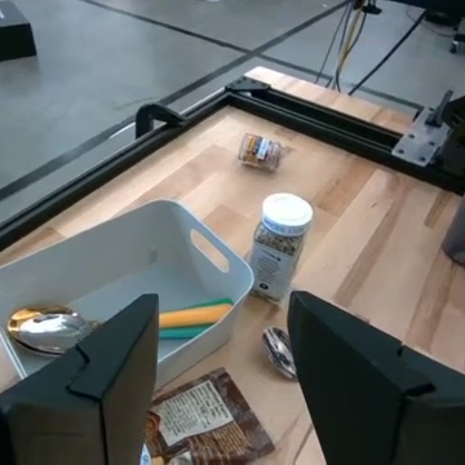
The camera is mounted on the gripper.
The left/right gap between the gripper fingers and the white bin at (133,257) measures 6.7cm to the left.
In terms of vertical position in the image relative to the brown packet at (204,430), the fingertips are further up.
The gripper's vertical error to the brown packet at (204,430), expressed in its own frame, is 20.1cm down.
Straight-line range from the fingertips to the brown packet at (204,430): 25.7cm.
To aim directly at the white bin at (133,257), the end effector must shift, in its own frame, down.
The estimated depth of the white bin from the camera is 43.5cm.
